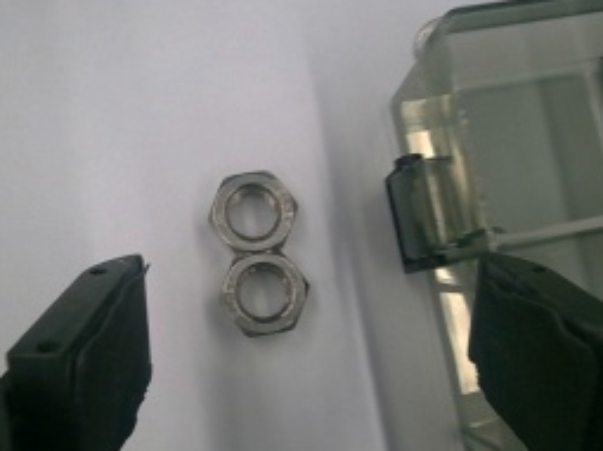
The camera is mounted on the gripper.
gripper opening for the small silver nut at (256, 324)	2.0 cm
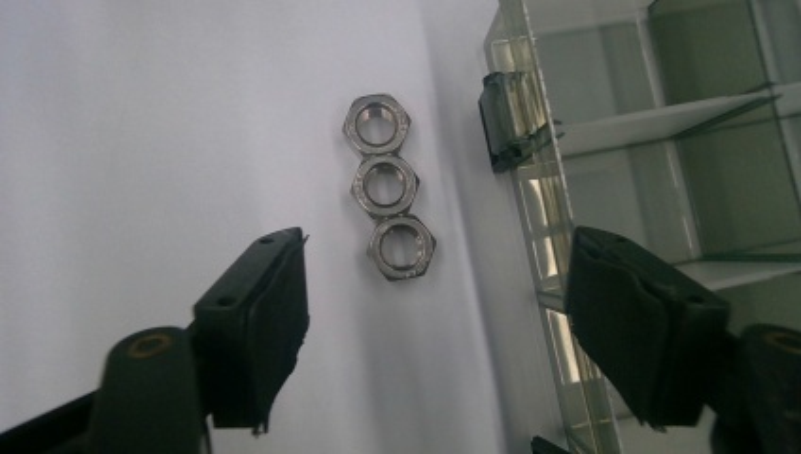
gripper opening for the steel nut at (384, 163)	2.1 cm
